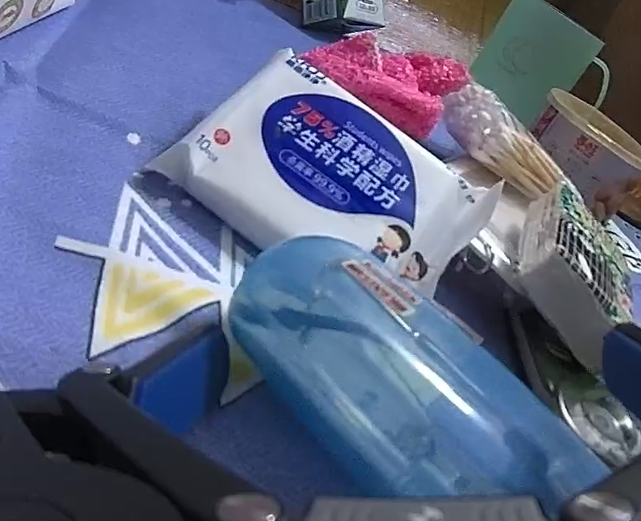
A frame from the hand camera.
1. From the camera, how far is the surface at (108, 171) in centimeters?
~18.8 cm
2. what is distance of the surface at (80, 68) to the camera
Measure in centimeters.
~22.0 cm
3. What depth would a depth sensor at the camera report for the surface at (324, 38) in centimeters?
~37.8 cm
